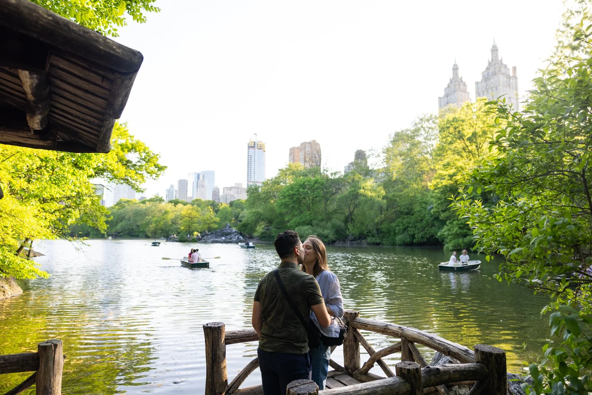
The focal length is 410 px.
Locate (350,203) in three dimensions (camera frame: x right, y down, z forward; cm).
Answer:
(785, 85, 5825)

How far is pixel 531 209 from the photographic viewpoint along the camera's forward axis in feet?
9.84

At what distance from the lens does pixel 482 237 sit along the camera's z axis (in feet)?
11.5

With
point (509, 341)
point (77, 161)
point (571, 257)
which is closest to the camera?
point (571, 257)

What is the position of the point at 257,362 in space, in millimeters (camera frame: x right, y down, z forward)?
(-429, 1843, 4562)

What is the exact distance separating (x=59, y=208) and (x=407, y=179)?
47.3 m

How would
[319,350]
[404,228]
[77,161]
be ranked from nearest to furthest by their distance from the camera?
1. [319,350]
2. [77,161]
3. [404,228]

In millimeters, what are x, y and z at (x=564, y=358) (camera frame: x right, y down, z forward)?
(1457, 874, 2209)

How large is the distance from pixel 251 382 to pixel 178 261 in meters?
29.0

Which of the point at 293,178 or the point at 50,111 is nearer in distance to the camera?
the point at 50,111

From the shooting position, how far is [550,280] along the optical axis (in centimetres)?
287

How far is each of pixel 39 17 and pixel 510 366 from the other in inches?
347

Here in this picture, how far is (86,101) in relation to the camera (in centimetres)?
268

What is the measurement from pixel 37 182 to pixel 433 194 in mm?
36371

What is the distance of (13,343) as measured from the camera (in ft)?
29.0

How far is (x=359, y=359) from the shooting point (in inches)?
211

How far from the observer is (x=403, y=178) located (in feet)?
182

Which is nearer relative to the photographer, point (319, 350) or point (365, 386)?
point (365, 386)

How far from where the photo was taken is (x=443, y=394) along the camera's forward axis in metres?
3.98

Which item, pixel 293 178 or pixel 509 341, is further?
pixel 293 178

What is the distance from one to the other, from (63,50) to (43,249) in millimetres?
52574

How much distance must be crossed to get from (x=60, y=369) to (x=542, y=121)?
470 cm

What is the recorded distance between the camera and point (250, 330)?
464 centimetres
